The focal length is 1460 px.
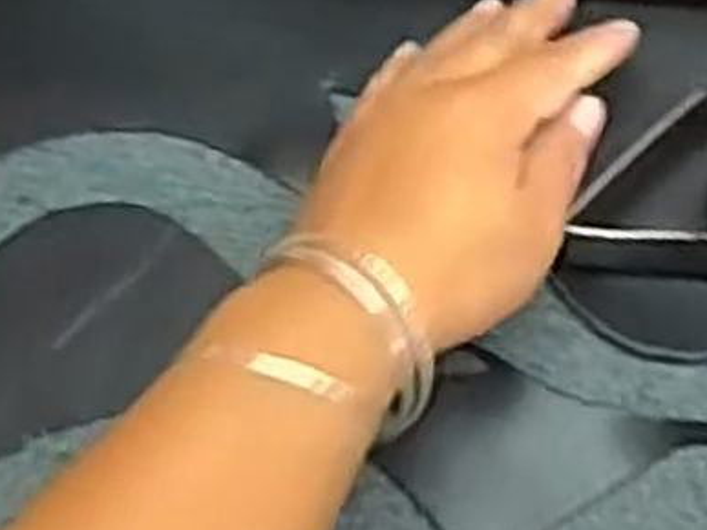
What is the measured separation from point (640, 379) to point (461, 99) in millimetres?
114

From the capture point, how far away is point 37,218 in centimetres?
53.2

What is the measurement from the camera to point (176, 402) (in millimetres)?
398

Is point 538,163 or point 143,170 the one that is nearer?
point 538,163

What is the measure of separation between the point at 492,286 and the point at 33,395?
0.170m

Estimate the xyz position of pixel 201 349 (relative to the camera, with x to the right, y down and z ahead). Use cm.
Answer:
(-4.1, 2.3, 41.2)

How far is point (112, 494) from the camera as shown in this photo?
37.3 cm

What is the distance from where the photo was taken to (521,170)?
0.442 m

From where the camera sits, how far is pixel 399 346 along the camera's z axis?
0.416 meters

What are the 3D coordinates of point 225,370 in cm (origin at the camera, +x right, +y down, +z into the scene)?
(-3.4, 2.8, 40.2)

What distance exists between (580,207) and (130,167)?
16.4cm

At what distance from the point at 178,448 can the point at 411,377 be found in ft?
0.236

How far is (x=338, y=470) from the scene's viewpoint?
405 mm

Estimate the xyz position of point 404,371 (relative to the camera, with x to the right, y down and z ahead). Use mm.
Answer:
(15, 30, 418)

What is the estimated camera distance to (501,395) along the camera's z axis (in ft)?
1.580

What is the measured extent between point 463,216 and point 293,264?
51mm

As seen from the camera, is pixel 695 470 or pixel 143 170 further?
pixel 143 170

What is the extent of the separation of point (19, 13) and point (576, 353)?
248mm

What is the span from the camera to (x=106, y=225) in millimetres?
530

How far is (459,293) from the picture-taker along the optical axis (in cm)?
42.6
